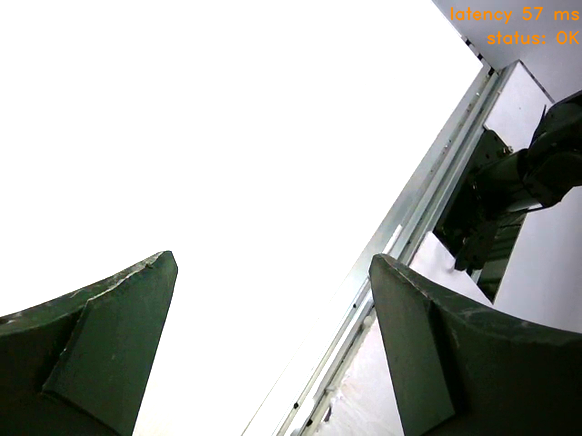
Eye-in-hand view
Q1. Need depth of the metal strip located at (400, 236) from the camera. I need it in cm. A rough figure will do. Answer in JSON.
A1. {"result_cm": 36}

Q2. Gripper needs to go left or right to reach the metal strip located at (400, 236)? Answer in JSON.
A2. {"result": "right"}

